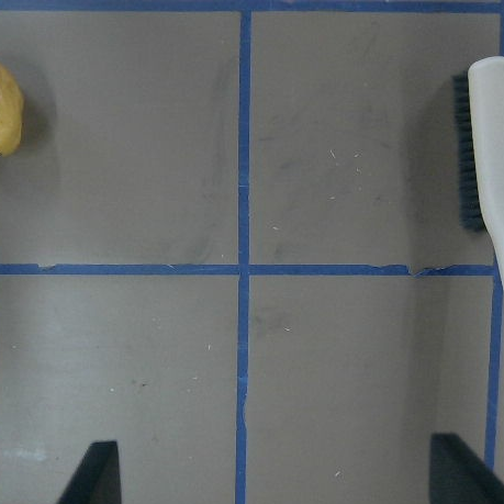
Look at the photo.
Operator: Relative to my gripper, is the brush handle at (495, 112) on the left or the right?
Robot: right
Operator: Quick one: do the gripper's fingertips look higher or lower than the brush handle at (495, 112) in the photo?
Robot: lower
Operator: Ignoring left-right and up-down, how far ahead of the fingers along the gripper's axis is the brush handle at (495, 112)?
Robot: approximately 270 millimeters
